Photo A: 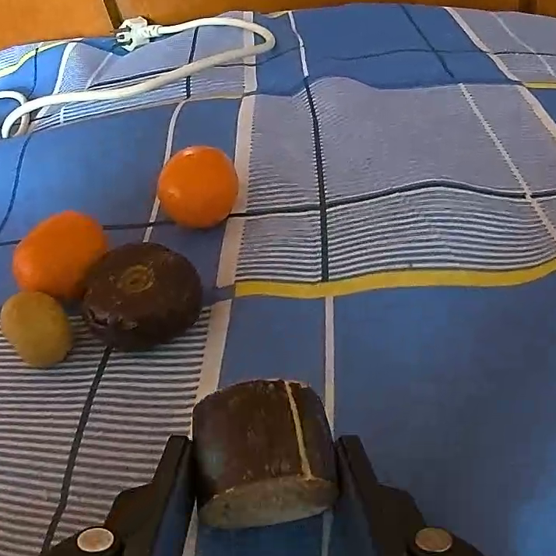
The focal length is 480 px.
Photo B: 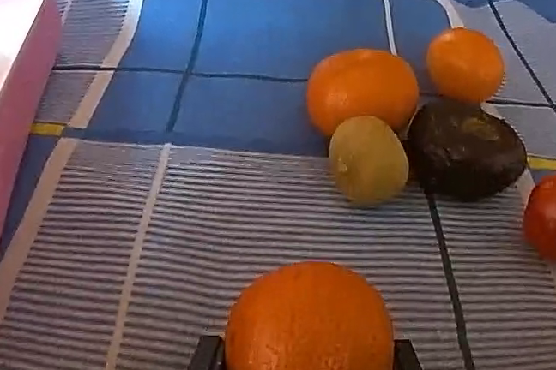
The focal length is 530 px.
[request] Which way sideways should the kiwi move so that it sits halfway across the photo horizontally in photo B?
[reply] Left
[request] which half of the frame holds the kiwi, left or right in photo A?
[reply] Left
